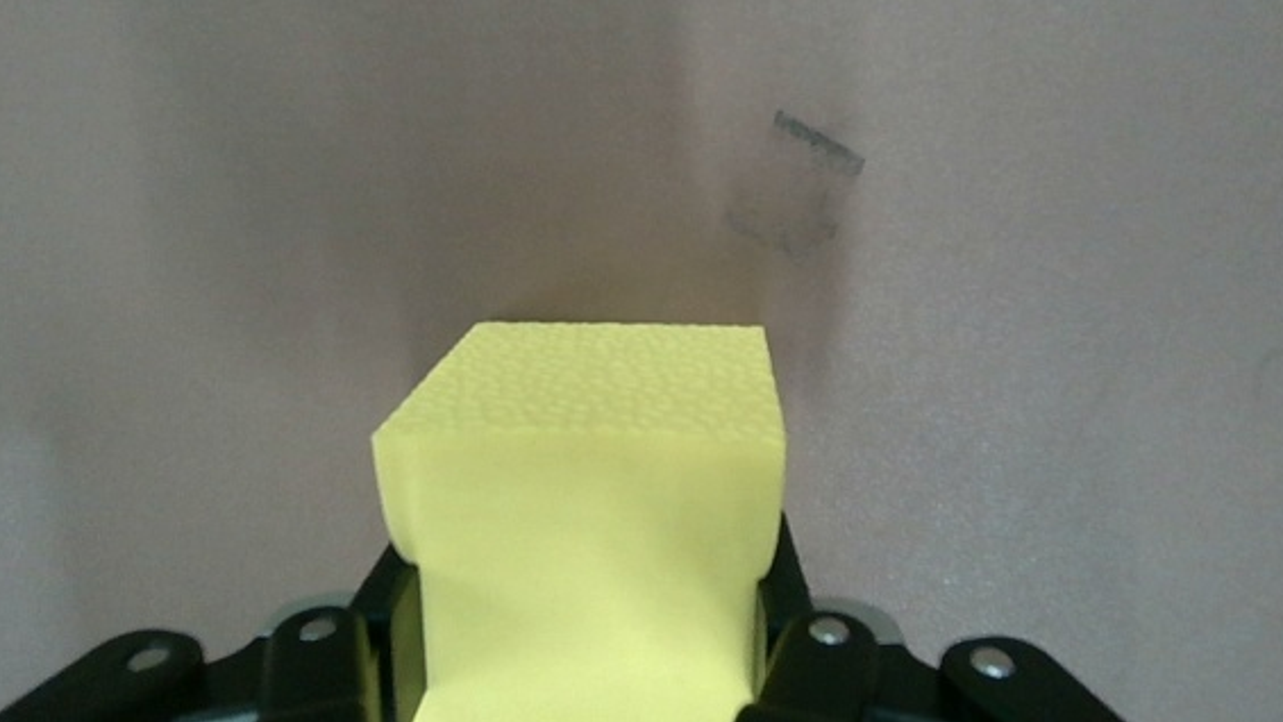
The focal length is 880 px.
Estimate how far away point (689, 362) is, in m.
0.158
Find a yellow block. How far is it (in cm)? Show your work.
Pixel: (582, 475)
Opposite edges: (405, 558), (770, 558)
Span in pixels = 770 - 405 = 365 px
True span: about 5.6 cm
Depth = focal length * true span / span in pixels = 880 * 5.6 / 365 = 13.5 cm
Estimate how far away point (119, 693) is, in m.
0.101
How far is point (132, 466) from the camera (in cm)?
20.2
